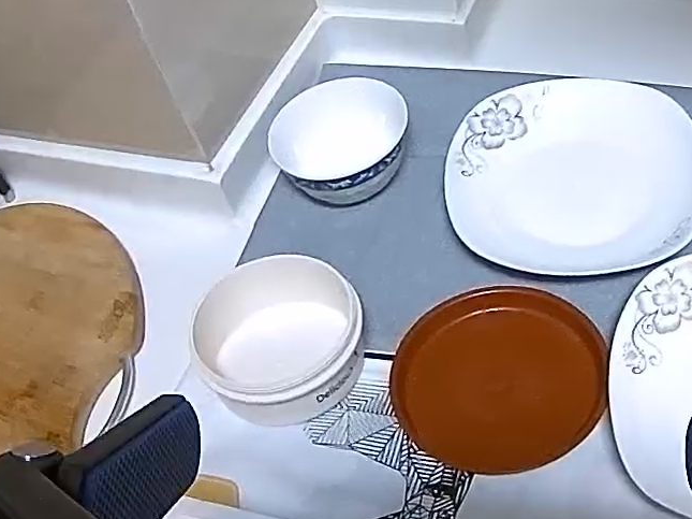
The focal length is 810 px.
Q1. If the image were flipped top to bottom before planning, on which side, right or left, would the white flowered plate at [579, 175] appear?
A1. right

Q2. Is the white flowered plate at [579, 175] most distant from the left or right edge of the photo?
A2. left

